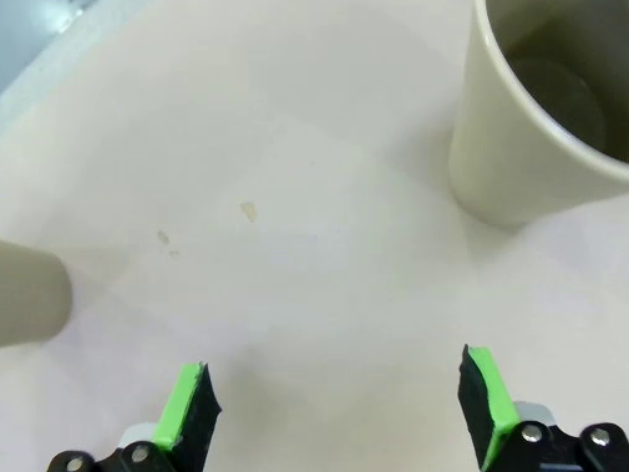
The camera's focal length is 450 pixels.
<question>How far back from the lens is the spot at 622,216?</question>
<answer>about 23.6 cm</answer>
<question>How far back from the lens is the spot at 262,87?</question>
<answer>about 27.8 cm</answer>
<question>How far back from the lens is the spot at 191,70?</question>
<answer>about 28.8 cm</answer>
